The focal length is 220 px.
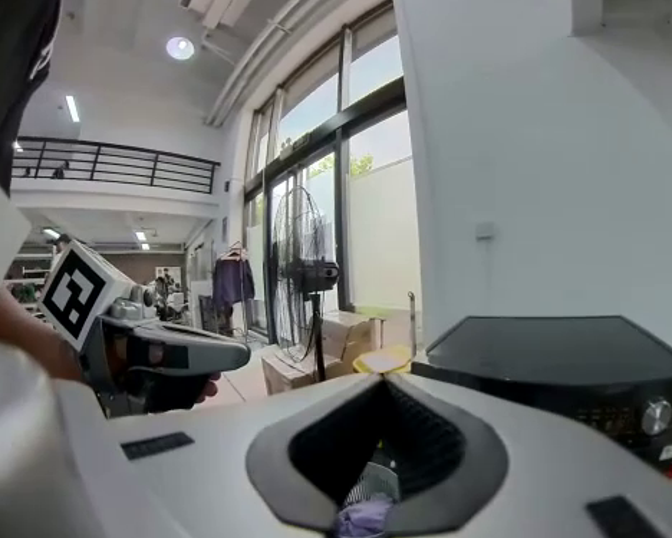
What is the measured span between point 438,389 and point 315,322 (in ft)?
3.241

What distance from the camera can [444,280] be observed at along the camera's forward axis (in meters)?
1.095

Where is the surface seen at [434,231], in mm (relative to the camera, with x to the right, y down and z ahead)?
(553, -215, 1130)

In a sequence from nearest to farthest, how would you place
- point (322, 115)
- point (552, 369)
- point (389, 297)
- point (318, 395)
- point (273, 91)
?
point (318, 395) → point (552, 369) → point (389, 297) → point (322, 115) → point (273, 91)

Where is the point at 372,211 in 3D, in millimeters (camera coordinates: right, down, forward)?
(317, -515, 1872)

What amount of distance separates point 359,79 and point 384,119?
0.756 meters

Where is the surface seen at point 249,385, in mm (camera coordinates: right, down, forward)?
(-893, 1135, 2006)

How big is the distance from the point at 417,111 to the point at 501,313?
4.432 ft

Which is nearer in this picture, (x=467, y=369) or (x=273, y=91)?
(x=467, y=369)

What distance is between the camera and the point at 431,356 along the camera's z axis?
476mm

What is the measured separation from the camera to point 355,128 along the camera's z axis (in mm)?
2011

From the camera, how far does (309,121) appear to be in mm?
2637

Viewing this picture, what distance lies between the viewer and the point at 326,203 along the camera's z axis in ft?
7.600

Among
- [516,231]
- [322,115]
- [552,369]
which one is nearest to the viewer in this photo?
[552,369]

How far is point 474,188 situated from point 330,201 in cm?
155.7

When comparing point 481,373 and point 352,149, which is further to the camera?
point 352,149

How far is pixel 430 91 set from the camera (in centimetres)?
107.7

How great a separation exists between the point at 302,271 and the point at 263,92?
4.455 meters

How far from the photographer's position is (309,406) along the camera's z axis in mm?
76

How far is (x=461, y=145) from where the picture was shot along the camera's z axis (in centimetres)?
97.4

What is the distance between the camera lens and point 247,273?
343.1 centimetres

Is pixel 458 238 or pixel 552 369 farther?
pixel 458 238

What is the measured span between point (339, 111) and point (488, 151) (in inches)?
72.17
